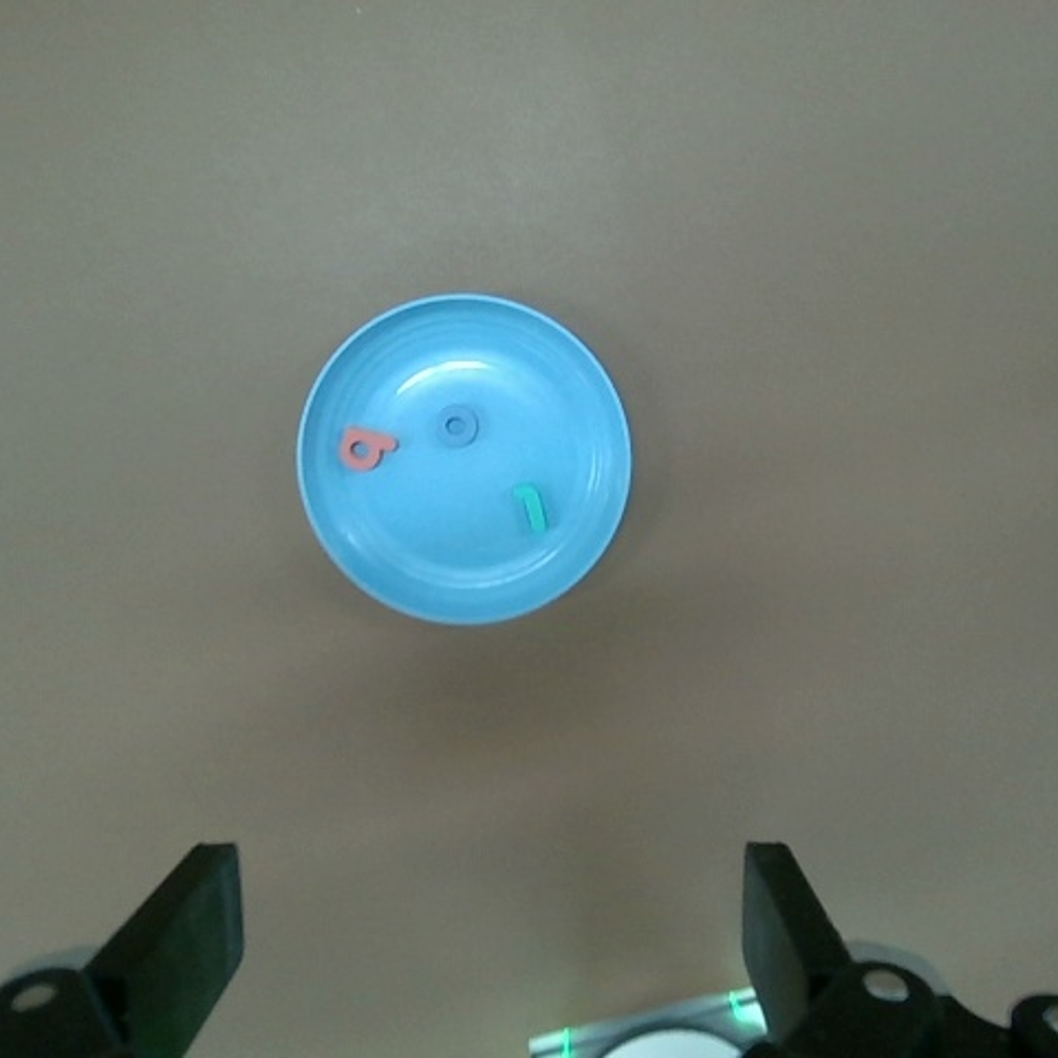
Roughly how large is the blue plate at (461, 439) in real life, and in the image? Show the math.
Physical size ~ 19.6 cm
Edge pixels: (298, 458), (629, 458)
Size in pixels = 629 - 298 = 331 px
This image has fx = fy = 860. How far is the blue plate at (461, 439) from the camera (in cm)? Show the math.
Distance = focal length * physical size / size in pixels = 860 * 19.6 / 331 = 50.9 cm
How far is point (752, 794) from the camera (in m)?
0.598
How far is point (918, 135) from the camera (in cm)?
50.5
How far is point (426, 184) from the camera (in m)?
0.494
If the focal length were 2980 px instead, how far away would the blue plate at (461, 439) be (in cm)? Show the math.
Distance = focal length * physical size / size in pixels = 2980 * 19.6 / 331 = 176.5 cm
